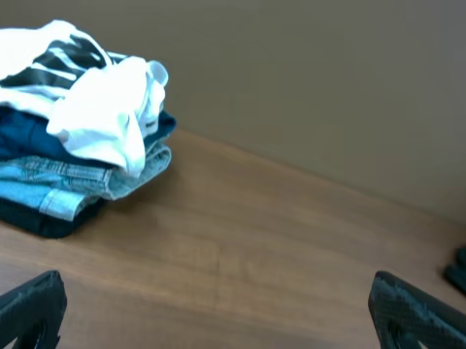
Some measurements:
wrist view, how much up or down to line the jaws with the white garment at <17, 68> (cm)? -> up: 2.9 cm
What is the projected distance from the fingertips to the white garment at <17, 68> along the approach direction (cm)? -> 27.3 cm
sideways offset the white garment at <17, 68> vs gripper
Use cm. -> left: 21.3 cm
How far are you from the cloth at <0, 134>? Measure from the fingertips. Use cm. -> 32.0 cm
